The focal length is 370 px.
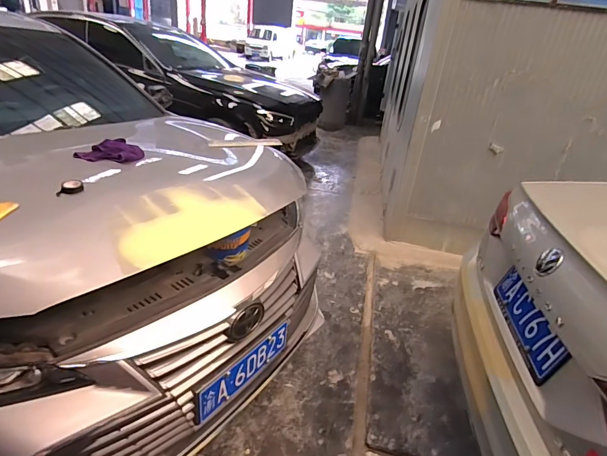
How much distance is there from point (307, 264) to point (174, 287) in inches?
23.26

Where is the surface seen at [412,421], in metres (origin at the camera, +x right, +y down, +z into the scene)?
(0.495, 0.871, 1.683)

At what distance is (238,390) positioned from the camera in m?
1.290

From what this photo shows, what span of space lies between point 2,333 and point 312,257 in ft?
3.553

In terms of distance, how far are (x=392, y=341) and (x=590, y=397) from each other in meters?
1.285

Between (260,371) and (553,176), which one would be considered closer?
(260,371)

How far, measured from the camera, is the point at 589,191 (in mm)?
1623

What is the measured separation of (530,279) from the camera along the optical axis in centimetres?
111.7

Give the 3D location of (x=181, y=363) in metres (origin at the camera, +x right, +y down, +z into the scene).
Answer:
(-0.349, 0.388, 1.068)

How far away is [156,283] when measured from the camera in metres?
1.176

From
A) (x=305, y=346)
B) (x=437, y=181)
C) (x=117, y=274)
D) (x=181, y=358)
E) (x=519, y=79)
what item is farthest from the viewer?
(x=437, y=181)

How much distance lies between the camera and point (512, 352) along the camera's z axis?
1156 millimetres

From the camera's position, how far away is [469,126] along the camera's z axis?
2471mm

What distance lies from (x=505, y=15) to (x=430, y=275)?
166.9 cm

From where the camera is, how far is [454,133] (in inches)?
98.97

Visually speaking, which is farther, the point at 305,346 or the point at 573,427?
the point at 305,346

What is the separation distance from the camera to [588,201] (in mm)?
1637

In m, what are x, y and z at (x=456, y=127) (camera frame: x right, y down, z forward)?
(1.028, -0.672, 2.498)

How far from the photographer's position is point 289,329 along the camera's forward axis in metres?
1.512

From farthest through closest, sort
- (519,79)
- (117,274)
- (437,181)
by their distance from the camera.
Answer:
(437,181), (519,79), (117,274)

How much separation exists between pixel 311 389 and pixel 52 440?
3.755ft

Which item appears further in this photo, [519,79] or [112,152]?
[519,79]

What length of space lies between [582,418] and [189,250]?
3.464 feet
